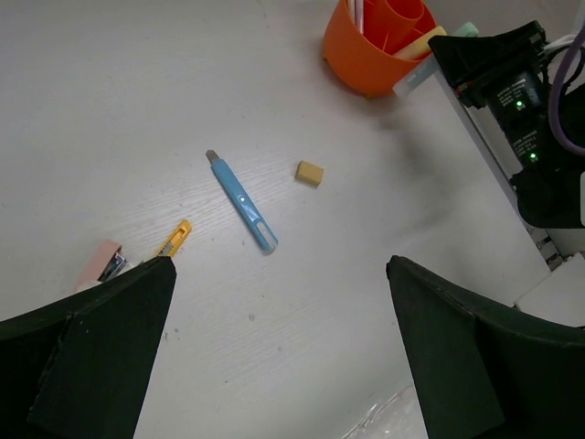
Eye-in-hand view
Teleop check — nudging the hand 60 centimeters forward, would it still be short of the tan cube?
Nope.
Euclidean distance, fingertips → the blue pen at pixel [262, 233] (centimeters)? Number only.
26.2
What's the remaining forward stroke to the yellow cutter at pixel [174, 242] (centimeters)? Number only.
14.4
